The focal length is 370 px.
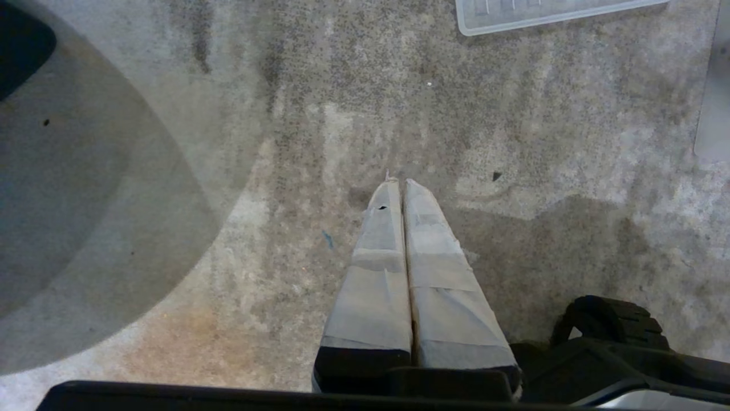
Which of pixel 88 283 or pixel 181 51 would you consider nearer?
pixel 181 51

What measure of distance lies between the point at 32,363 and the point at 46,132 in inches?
14.45

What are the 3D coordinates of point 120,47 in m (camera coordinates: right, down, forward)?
(-0.327, -0.220, 0.483)

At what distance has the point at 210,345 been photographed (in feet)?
1.856

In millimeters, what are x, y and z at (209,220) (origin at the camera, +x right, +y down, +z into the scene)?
(-225, 10, 529)

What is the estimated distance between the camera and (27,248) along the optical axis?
0.541 m

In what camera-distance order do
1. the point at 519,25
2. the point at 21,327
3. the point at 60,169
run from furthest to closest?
the point at 21,327
the point at 60,169
the point at 519,25

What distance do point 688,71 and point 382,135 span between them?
41.8 cm

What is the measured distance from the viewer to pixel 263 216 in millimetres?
527

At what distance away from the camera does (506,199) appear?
20.50 inches

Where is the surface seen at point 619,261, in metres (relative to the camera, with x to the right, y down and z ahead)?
(0.374, 0.072, 0.537)

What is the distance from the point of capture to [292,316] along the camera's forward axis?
0.556 metres

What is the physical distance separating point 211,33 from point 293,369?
49.6 centimetres

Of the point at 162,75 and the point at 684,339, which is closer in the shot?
the point at 162,75

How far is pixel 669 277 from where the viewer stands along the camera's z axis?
542 millimetres

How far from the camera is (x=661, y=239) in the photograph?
0.531 metres

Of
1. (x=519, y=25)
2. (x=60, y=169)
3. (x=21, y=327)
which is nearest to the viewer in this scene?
(x=519, y=25)

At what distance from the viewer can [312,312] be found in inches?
21.84

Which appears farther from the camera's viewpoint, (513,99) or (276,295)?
(276,295)

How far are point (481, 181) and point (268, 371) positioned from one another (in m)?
0.431

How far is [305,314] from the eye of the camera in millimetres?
555

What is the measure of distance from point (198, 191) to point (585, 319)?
564 millimetres

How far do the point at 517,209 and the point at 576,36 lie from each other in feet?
0.784
